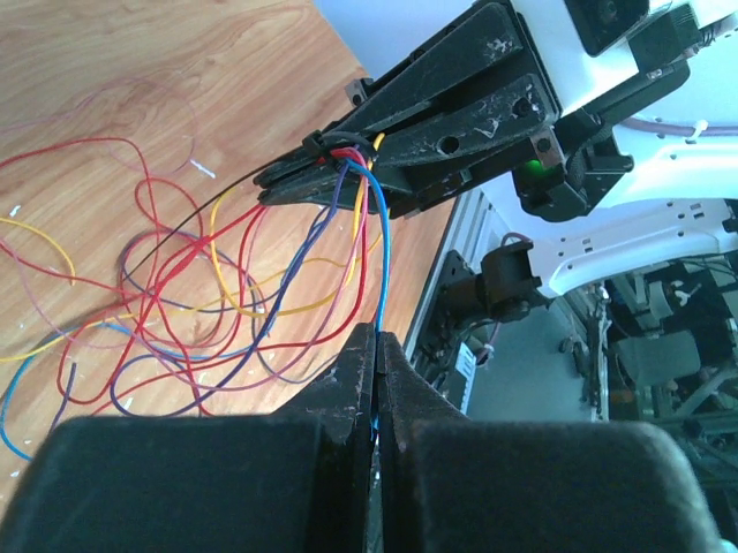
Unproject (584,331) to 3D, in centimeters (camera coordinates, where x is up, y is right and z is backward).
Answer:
(-11.6, 47.7, -102.9)

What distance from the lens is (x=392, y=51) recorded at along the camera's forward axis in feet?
2.308

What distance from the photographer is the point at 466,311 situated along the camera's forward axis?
0.600 metres

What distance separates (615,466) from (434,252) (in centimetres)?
64.6

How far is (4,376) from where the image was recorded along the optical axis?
0.891 feet

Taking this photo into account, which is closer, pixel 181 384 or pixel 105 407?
pixel 105 407

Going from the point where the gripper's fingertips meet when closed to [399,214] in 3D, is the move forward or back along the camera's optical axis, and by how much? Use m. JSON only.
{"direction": "forward", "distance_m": 0.094}

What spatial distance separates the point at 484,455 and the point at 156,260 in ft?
1.248

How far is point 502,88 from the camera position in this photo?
184 mm

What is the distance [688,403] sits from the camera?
11.022ft

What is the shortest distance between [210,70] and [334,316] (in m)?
0.290

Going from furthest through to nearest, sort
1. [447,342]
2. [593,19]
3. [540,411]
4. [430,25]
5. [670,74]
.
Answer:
[540,411], [430,25], [447,342], [670,74], [593,19]

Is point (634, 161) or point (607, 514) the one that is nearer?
point (607, 514)

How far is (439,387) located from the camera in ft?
1.881

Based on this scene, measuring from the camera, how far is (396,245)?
607 mm

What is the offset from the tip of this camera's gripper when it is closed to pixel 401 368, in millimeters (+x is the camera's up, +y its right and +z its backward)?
(-2, 7, 43)

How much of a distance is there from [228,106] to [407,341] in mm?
338

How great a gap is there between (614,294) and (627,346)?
78.6 centimetres

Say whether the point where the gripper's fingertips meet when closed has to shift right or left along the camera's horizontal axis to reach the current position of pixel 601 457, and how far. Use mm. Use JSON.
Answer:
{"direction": "right", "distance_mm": 17}

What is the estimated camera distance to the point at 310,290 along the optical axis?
0.473m

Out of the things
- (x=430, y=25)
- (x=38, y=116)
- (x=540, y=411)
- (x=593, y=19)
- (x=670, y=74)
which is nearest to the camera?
(x=593, y=19)

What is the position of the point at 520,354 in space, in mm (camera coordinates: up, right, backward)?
(-126, 248, -772)

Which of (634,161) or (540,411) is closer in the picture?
(634,161)

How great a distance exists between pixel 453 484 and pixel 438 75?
0.613 ft

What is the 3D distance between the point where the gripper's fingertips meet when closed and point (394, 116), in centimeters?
9.7

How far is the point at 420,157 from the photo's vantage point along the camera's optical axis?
0.192 m

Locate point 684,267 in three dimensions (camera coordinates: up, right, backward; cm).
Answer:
(3.9, 94.3, -136.3)
